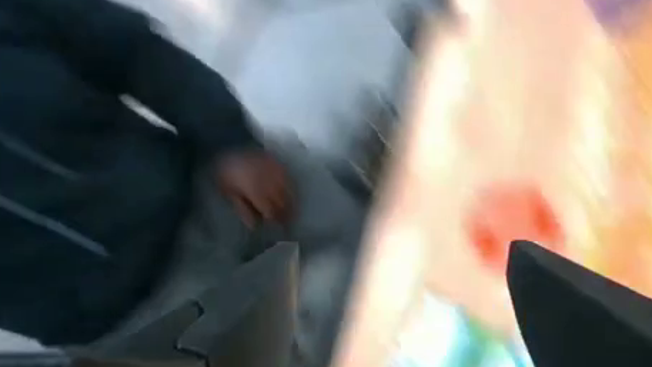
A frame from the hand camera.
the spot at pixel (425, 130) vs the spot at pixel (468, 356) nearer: the spot at pixel (468, 356)
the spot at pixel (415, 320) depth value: 31cm
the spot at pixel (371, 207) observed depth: 37cm
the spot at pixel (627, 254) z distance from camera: 25cm
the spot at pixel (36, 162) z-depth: 46cm
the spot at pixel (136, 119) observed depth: 55cm
